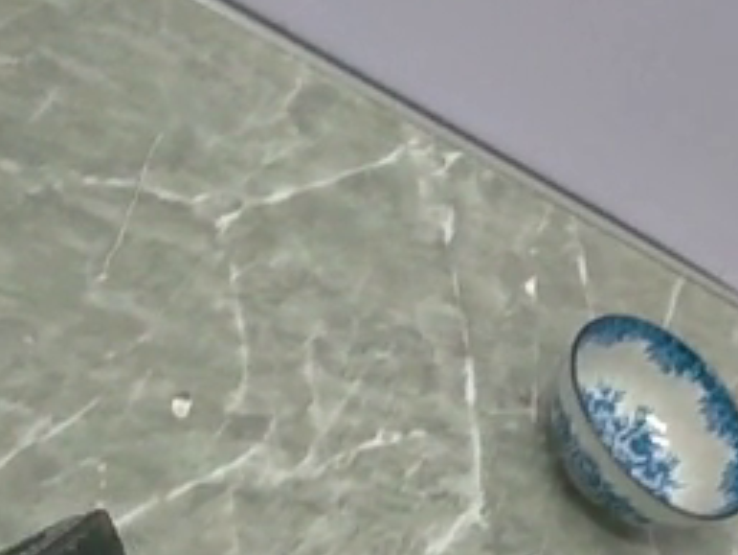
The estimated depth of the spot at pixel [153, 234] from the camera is 52.3cm.
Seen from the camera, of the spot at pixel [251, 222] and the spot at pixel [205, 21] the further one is the spot at pixel [205, 21].
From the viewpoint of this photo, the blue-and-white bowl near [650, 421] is 59.2cm away.
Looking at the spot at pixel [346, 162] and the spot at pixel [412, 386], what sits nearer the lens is the spot at pixel [412, 386].
